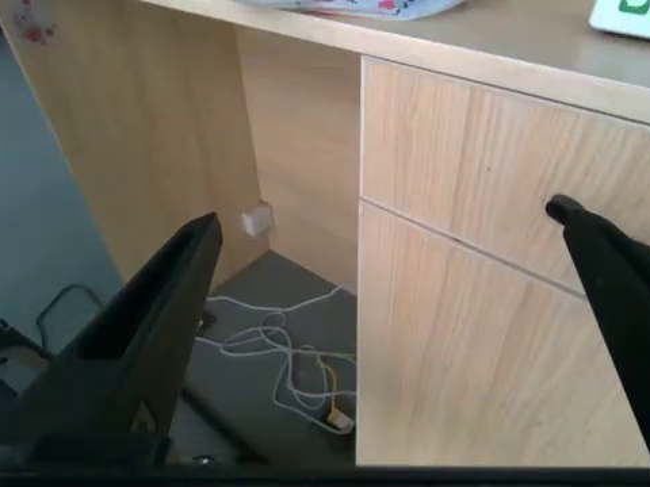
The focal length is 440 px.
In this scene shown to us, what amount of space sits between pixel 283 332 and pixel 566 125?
1.107 meters

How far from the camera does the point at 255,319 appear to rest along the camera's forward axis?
1.334 metres

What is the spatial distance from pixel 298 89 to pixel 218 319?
0.716 metres

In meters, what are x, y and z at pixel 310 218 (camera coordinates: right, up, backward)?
(-0.038, 0.072, -1.297)

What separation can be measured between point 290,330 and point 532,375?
3.051ft

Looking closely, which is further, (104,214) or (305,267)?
(305,267)

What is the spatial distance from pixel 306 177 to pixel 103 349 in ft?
3.752

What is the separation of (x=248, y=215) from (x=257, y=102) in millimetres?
378

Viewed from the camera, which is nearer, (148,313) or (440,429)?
(148,313)

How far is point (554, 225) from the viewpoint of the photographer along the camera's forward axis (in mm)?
302

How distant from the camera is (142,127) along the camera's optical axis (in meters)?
1.073

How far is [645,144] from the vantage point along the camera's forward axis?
0.776 feet

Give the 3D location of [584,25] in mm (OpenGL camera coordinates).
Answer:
(192, 162, -312)

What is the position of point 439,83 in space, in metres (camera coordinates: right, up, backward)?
(0.077, 0.108, -0.294)

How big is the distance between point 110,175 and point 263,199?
0.453 metres

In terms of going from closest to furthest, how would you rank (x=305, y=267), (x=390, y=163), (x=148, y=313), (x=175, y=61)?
(x=148, y=313) → (x=390, y=163) → (x=175, y=61) → (x=305, y=267)

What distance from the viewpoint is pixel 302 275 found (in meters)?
1.406

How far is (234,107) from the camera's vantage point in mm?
1225

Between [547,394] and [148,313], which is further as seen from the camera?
[547,394]

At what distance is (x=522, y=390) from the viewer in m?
0.432

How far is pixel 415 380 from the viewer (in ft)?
1.788

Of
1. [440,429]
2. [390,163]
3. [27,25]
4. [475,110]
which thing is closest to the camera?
[475,110]

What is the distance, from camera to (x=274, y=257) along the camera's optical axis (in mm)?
1486
